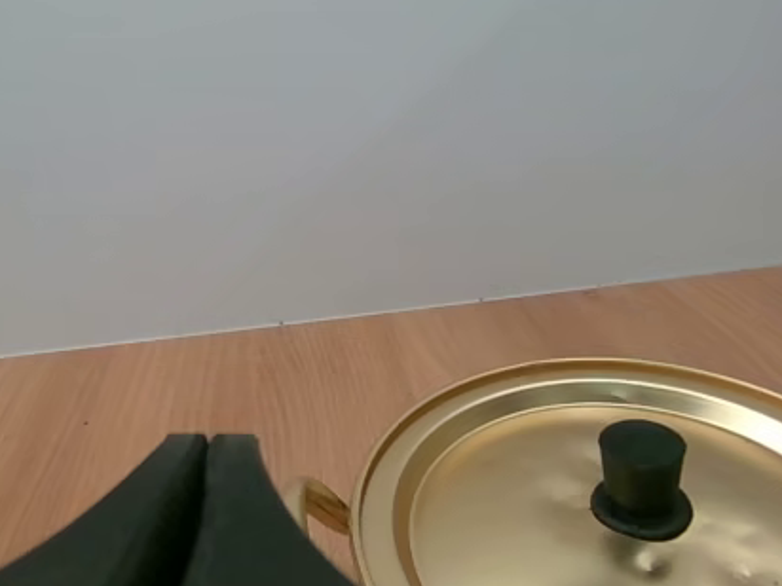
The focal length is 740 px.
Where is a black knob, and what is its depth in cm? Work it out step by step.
Pixel: (638, 501)
Endpoints: (641, 420), (641, 539)
Span in the image = 539 - 420 = 119 px
Physical span ≈ 3.3 cm
Depth = focal length × physical span / span in the image = 740 × 3.3 / 119 = 20.5 cm
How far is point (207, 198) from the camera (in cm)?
47.2
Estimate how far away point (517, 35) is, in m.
0.432
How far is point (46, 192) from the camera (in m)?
0.466
